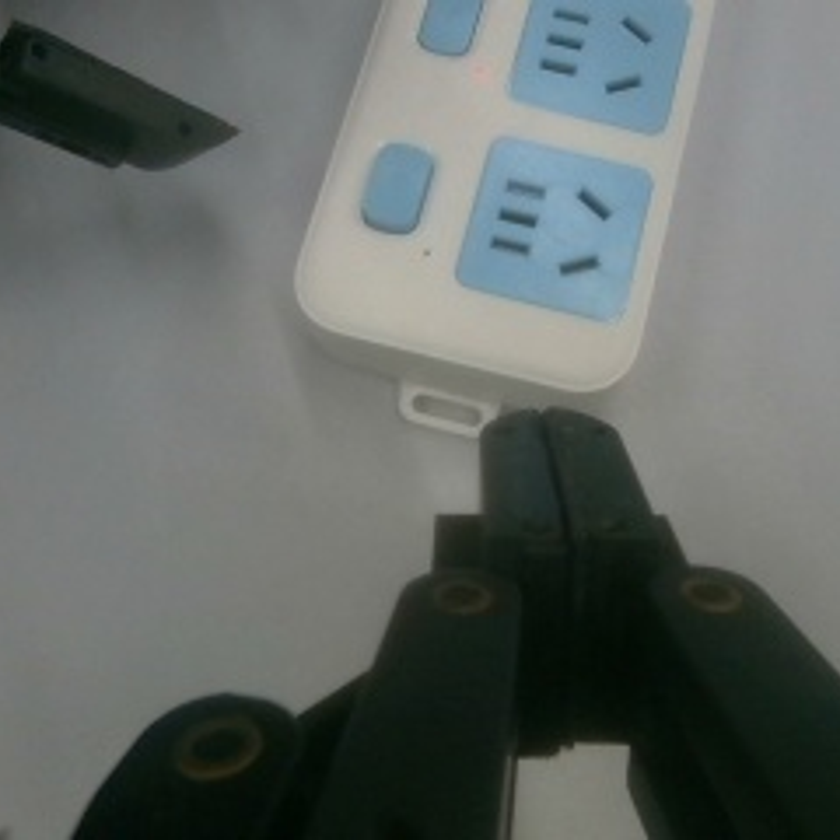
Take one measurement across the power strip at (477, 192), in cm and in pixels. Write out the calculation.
Actual size ≈ 7.0 cm
Edge pixels: (333, 160), (664, 234)
Size in pixels = √((664 - 333)² + (234 - 160)²) = 339 px
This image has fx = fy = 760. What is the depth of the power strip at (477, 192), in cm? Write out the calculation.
Distance from the camera = focal length · actual size / size in pixels = 760 · 7.0 / 339 = 15.7 cm
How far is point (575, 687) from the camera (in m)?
0.080
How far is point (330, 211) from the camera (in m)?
0.156
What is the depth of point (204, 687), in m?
0.166
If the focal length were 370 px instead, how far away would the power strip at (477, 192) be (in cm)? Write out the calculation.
Distance from the camera = focal length · actual size / size in pixels = 370 · 7.0 / 339 = 7.6 cm
